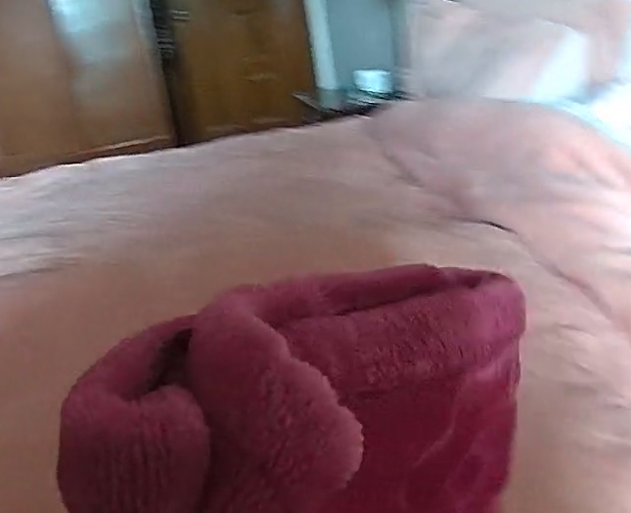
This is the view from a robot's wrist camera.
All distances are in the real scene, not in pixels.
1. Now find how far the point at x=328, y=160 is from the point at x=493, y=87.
Approximately 0.430 m.
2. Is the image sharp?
No, it is rather blurry, especially in the background.
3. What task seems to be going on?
It looks like a soft fabric item is being folded or handled on a bed.
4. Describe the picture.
A plush, dark pink folded fabric item is on or above a bed with pale pink bedding, with wooden cabinet doors and a small dark table holding a whitish object in the background.
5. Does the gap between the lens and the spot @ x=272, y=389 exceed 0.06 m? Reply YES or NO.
YES.
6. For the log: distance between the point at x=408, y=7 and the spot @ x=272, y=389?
Approximately 1.466 m.
